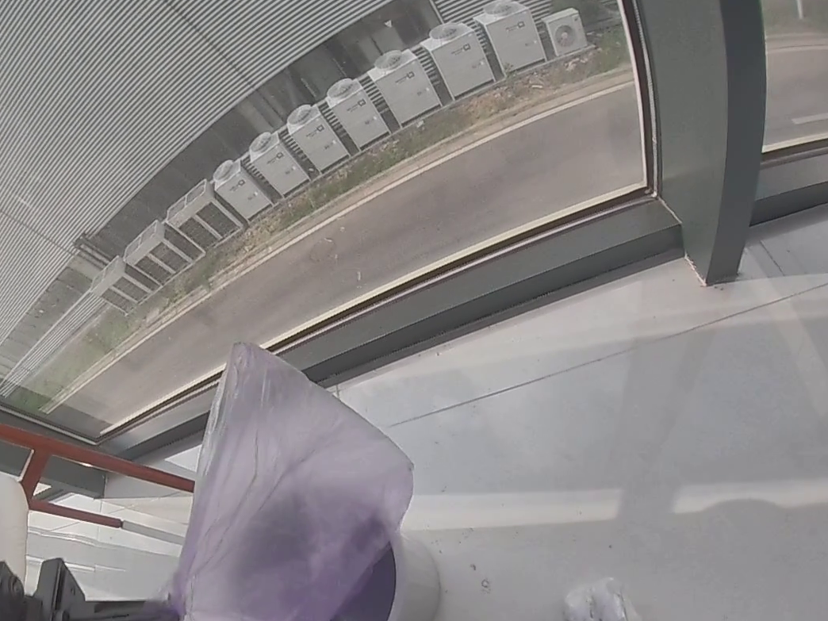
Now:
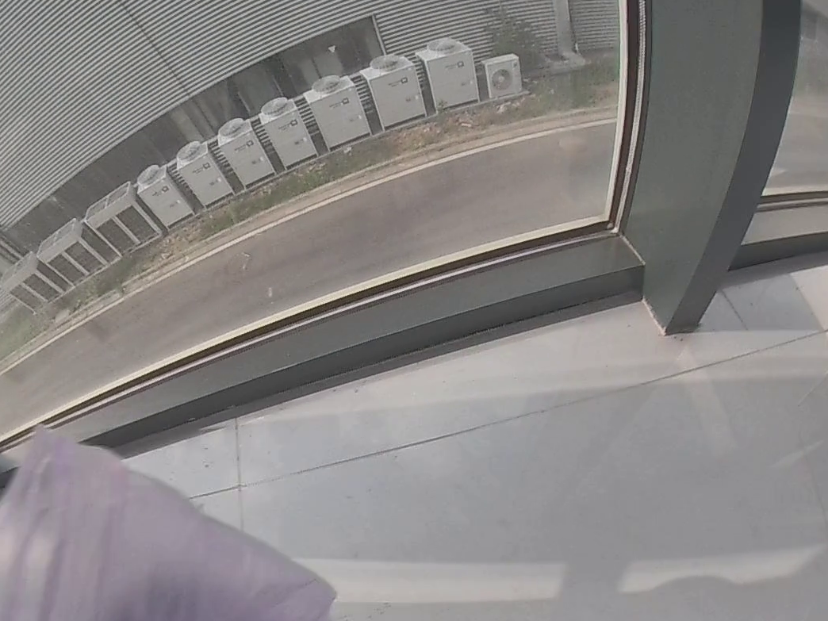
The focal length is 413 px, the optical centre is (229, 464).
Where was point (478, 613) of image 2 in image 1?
[548, 534]
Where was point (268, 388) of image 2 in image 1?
[363, 356]
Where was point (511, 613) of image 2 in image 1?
[577, 533]
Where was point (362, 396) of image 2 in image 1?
[443, 358]
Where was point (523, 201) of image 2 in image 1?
[565, 178]
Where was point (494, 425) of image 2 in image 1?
[557, 374]
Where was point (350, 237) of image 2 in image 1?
[421, 224]
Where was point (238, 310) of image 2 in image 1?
[333, 292]
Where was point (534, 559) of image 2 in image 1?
[595, 486]
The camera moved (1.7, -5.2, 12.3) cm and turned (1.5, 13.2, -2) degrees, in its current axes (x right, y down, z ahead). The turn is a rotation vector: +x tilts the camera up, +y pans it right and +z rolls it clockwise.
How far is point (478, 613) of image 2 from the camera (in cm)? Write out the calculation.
Match in image 1: (548, 534)
Lens distortion: too large to triangulate
Depth by eye ≈ 40.5 cm
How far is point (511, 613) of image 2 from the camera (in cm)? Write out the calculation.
Match in image 1: (577, 533)
Lens distortion: too large to triangulate
Depth by eye ≈ 38.6 cm
